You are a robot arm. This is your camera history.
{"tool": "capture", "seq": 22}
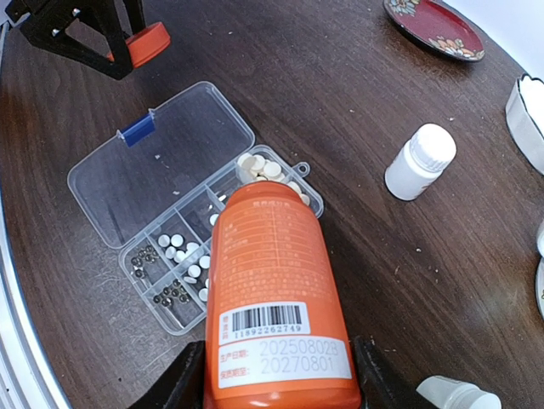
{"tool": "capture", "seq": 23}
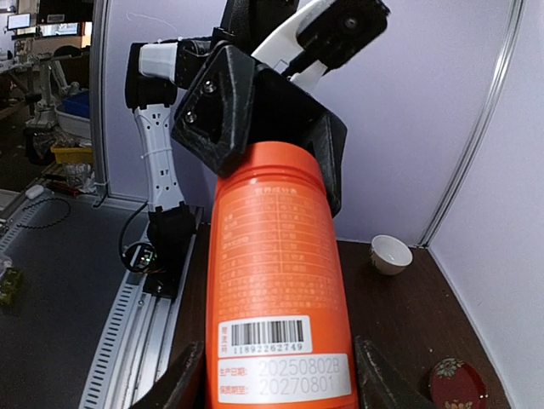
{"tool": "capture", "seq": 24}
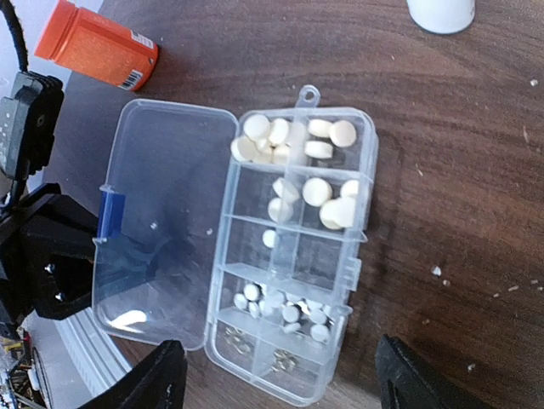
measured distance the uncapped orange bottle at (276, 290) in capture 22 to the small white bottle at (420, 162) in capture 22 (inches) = 5.3
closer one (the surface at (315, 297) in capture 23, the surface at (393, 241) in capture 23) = surface at (315, 297) in capture 23
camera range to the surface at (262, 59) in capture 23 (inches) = 6.9
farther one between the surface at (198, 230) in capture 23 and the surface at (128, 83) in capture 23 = surface at (198, 230) in capture 23
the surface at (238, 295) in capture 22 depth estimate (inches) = 3.4
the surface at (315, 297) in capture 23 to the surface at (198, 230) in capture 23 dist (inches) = 25.7
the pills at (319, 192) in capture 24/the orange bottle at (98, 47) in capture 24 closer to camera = pills
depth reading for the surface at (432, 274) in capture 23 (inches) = 28.8
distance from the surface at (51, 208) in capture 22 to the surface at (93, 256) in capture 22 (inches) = 2.5
